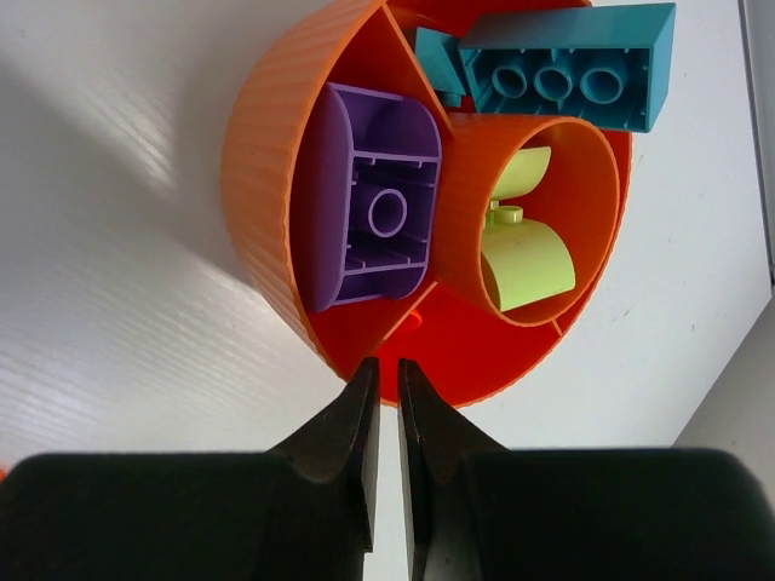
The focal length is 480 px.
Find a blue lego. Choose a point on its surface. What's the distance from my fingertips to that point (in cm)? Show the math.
Where the fingertips would meet: at (387, 365), depth ≈ 14.9 cm
Blue lego: at (593, 65), depth ≈ 14.3 cm
Ahead = object depth - fingertip depth = 14.3 - 14.9 = -0.6 cm
Right of the fingertips ≈ 6.3 cm
Down from the fingertips ≈ -9.1 cm
Straight-line distance = √(ahead² + right² + down²) = √((-0.6)² + 6.3² + (-9.1)²) = 11.1 cm
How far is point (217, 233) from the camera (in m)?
0.20
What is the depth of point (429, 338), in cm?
20.0
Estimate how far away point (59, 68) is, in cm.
15.8
